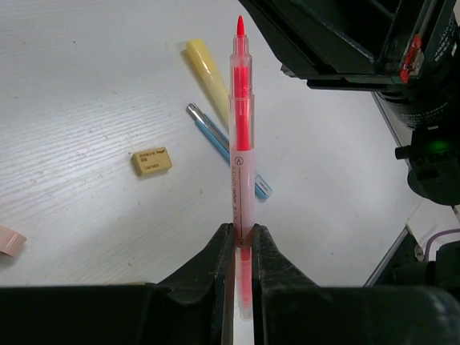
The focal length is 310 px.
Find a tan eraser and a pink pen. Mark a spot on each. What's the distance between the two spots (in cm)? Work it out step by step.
Tan eraser: pixel (11, 240), depth ≈ 21.9 cm
Pink pen: pixel (241, 96), depth ≈ 11.8 cm
Gap across the image ≈ 18.1 cm
Depth gap = 21.9 - 11.8 = 10.1 cm
Distance = sqrt(gap across the image^2 + depth gap^2) = sqrt(18.1^2 + 10.1^2) = 20.7 cm
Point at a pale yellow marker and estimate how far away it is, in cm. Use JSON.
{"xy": [203, 63], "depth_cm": 36.6}
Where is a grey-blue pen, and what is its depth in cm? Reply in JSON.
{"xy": [216, 136], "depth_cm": 36.6}
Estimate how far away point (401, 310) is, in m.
0.03
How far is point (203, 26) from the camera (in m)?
0.40
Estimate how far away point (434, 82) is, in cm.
18.4
